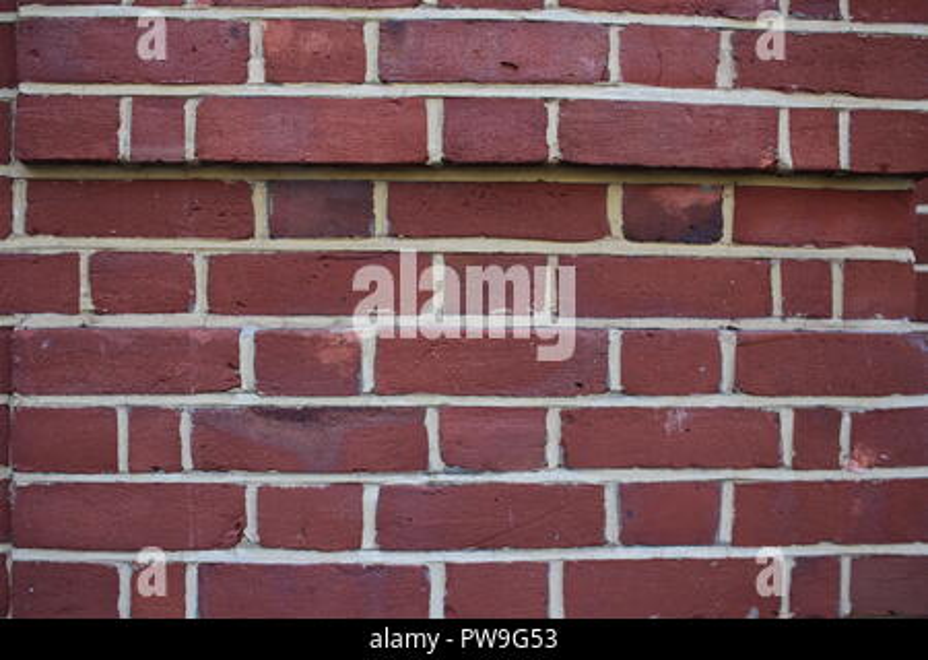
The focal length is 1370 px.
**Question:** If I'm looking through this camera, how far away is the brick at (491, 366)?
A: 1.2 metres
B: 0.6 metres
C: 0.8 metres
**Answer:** A

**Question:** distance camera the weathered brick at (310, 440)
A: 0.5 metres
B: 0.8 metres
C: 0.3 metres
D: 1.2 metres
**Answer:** D

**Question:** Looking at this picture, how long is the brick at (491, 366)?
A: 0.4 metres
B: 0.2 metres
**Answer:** B

